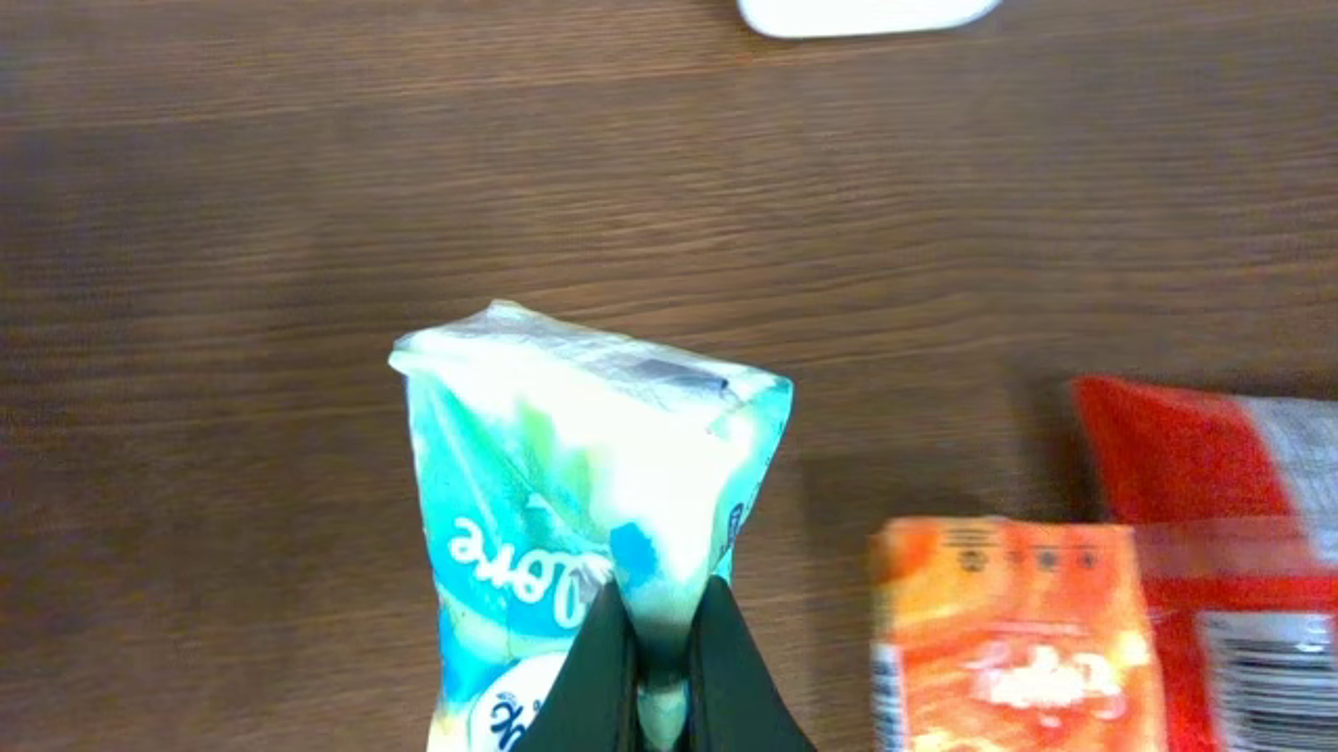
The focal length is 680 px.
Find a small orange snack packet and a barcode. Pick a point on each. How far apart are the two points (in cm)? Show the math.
Small orange snack packet: at (1014, 659), depth ≈ 13.9 cm
Barcode: at (1270, 648), depth ≈ 13.5 cm
Offset across the image ≈ 5.0 cm
Depth offset = 13.9 - 13.5 = 0.4 cm
Straight-line distance = sqrt(offset across the image^2 + depth offset^2) = sqrt(5.0^2 + 0.4^2) = 5.0 cm
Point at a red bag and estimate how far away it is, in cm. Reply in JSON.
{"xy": [1219, 462], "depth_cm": 15.1}
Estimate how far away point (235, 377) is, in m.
0.193
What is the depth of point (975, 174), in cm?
21.5
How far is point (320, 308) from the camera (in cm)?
20.0
